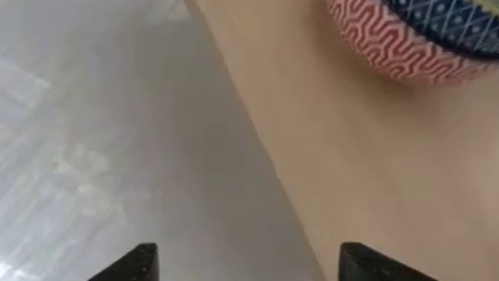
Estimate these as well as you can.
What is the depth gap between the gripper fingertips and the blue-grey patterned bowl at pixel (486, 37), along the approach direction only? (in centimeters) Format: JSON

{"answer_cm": 11.9}

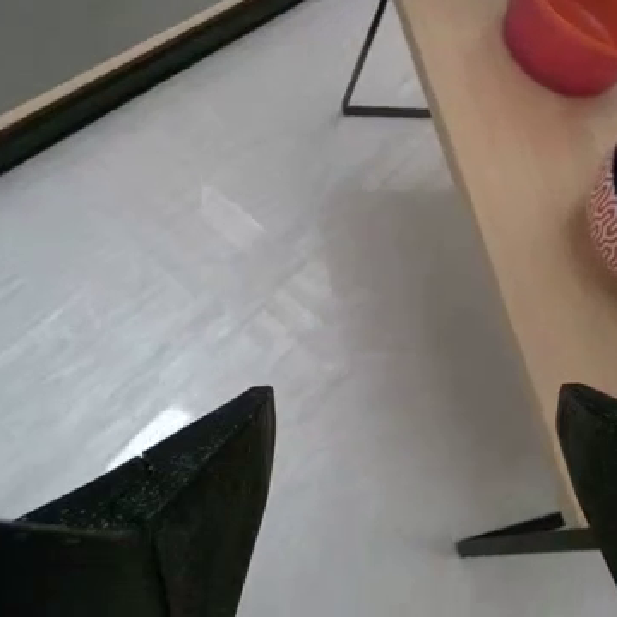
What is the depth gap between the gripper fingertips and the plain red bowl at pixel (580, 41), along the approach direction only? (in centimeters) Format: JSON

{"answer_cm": 30.0}

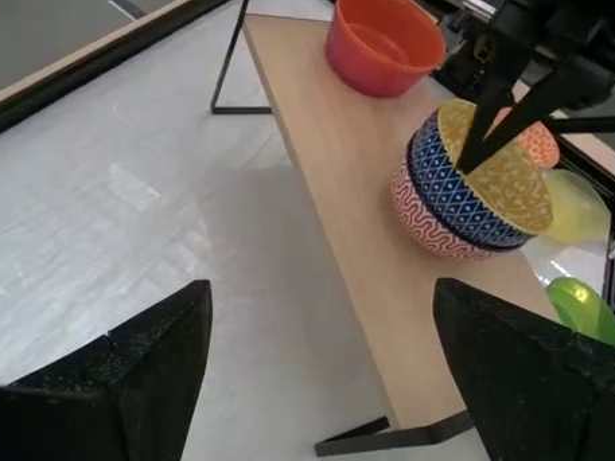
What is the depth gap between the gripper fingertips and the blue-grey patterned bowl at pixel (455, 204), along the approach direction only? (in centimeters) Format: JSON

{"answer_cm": 18.9}

